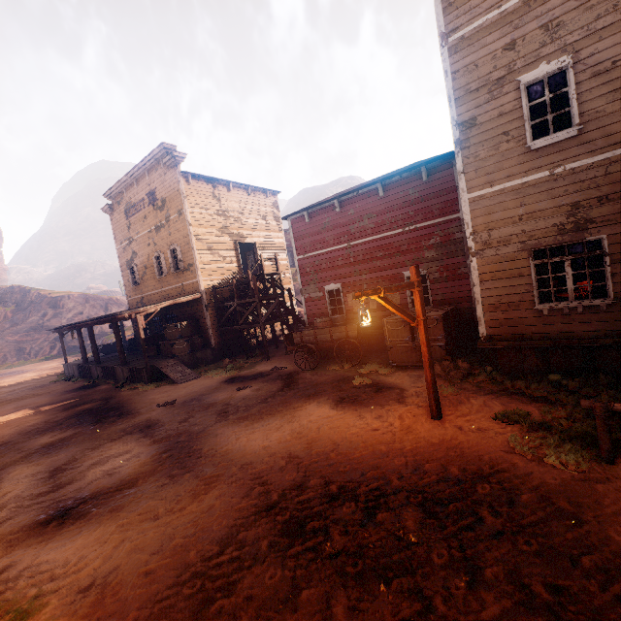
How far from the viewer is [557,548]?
342cm

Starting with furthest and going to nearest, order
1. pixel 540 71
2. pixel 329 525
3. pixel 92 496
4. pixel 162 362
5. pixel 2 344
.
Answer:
pixel 2 344 → pixel 162 362 → pixel 540 71 → pixel 92 496 → pixel 329 525

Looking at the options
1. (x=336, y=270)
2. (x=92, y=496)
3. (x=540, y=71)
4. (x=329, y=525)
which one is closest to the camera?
(x=329, y=525)

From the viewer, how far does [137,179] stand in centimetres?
2041

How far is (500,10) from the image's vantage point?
7352mm

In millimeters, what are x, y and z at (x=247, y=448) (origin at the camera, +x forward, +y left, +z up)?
(6957, 1402, -3098)

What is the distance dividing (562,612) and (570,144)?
8493mm

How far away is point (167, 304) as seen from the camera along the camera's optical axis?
53.0 ft

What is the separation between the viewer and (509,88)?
294 inches

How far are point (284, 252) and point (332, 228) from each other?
32.9ft

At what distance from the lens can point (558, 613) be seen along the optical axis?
2.82 metres

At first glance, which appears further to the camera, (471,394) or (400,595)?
(471,394)

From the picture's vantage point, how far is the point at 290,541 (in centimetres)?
416

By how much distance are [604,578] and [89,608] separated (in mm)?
5609

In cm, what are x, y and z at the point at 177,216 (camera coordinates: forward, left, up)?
(1833, 788, 553)

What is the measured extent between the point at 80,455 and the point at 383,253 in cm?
1213

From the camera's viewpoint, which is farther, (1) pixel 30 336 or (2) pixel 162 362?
(1) pixel 30 336

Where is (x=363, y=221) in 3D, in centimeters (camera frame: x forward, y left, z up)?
(1342, -229, 384)

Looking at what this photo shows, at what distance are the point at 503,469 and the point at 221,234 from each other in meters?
18.4

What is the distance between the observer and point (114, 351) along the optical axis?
25.6 meters

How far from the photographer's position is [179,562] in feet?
13.6

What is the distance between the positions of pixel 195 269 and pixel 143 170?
7.63 m
